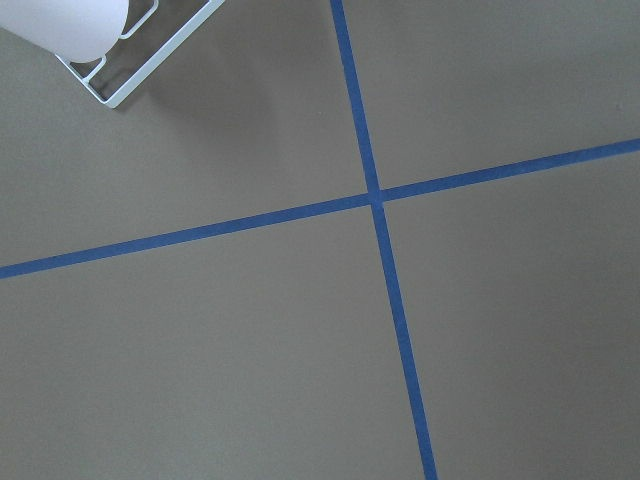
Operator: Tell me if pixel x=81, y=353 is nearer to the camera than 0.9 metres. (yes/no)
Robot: Yes
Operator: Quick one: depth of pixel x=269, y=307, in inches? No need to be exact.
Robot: About 15 inches from the camera.
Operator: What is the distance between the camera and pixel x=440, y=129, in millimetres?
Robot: About 380 millimetres.
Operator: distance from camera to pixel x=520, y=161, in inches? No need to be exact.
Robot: It's roughly 15 inches from the lens.
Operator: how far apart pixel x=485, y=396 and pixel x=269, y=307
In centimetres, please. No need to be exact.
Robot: About 19 centimetres.
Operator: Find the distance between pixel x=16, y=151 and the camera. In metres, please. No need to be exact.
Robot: Roughly 0.40 metres from the viewpoint.
